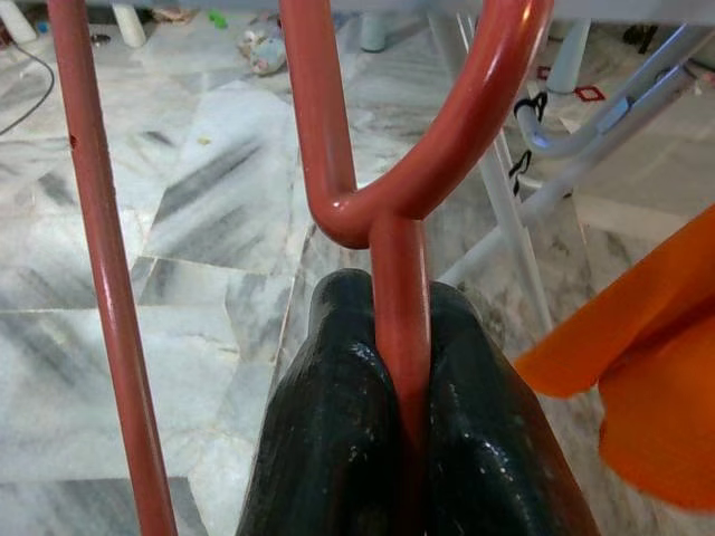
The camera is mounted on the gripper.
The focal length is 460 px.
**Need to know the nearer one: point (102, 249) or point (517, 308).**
Going with point (102, 249).

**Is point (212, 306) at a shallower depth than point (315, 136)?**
no

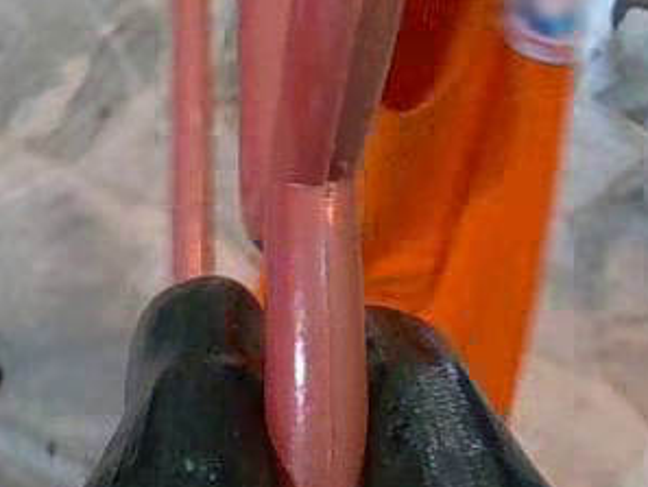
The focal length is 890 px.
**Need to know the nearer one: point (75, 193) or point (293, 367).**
Going with point (293, 367).

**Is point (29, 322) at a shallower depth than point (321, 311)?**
no

